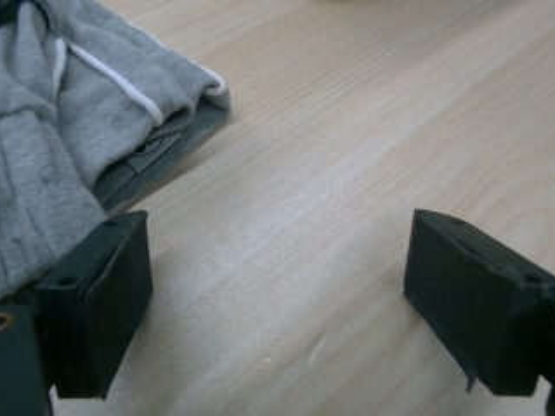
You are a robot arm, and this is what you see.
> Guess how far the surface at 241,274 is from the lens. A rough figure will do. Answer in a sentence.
I'd estimate 11 centimeters.
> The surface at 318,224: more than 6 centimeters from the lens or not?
Yes
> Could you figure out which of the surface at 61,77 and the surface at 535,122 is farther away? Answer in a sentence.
My answer is the surface at 535,122.
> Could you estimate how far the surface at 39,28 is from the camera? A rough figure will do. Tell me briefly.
12 centimeters.
